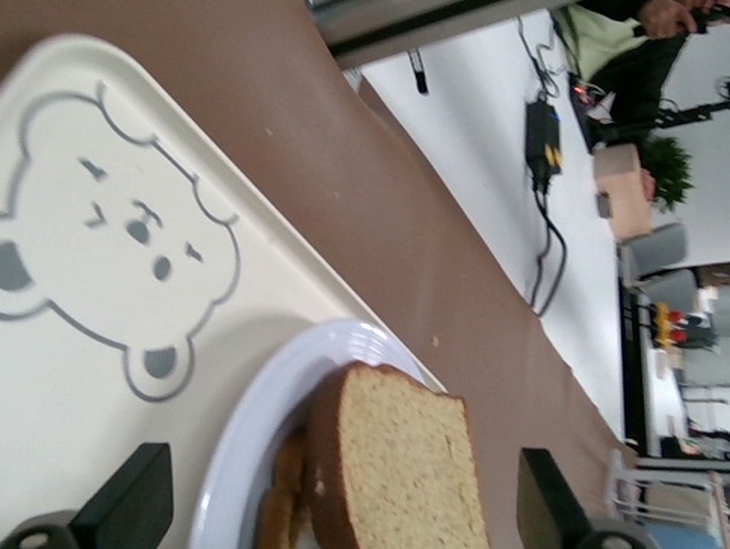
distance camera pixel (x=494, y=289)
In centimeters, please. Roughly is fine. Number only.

62

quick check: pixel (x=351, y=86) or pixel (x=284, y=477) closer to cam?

pixel (x=284, y=477)

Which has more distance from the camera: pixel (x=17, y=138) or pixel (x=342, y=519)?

pixel (x=342, y=519)

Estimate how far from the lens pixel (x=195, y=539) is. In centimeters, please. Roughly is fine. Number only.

21

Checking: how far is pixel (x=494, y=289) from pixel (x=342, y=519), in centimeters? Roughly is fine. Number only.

41

